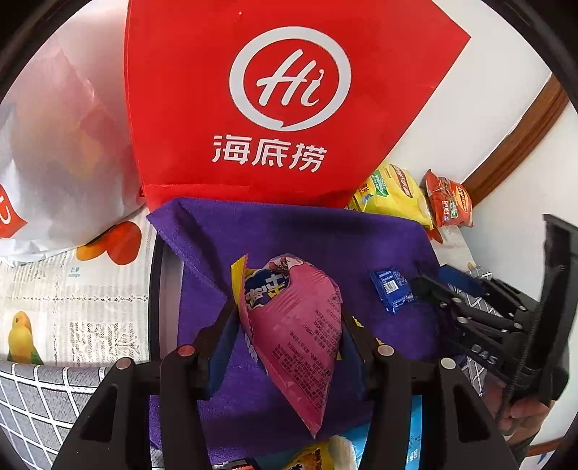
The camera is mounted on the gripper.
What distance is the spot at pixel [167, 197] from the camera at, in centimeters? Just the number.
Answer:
18.1
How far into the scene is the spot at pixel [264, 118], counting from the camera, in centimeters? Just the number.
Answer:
14.1
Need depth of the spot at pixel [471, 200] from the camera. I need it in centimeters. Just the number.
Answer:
44.4
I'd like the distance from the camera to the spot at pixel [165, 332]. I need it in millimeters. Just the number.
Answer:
148
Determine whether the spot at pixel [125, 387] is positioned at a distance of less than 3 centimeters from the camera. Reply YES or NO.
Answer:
NO
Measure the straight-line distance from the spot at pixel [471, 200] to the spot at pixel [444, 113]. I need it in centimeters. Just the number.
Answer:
32.4
